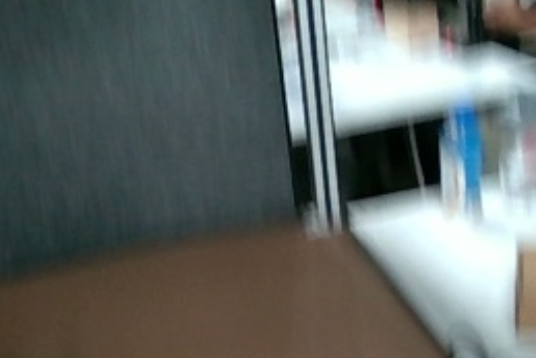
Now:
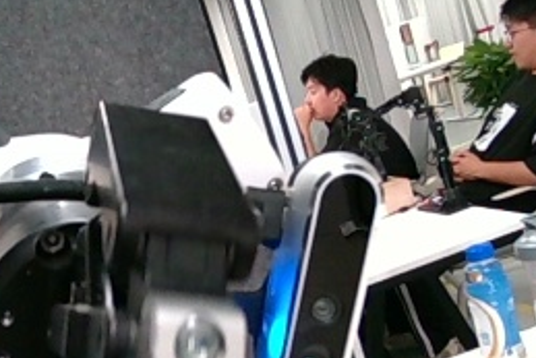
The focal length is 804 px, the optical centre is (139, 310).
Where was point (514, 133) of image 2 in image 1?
out of view
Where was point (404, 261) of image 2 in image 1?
[409, 105]
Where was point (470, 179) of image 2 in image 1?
[500, 26]
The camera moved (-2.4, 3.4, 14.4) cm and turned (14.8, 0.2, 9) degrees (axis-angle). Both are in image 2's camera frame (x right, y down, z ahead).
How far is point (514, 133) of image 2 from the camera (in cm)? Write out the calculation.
Match in image 1: out of view, so can't triangulate
Estimated depth ~ 288.7 cm
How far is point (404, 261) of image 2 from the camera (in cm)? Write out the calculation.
Match in image 1: (409, 105)
Lens distortion: small
Without the rotation = (409, 105) rotated by (-14.8, -0.2, -9) degrees = (378, 279)
Parallax in x = 378 - 404 = -26 px
Pixels from centre = 378 - 139 = 239 px
Depth = (focal length * move right - pixels from centre * move ahead) / parallax = (804 * (-2.4) - 239 * 14.4) / (-26) = (-1929.6 - 3441.6) / (-26) = -5371.2 / (-26) = 206.6 cm
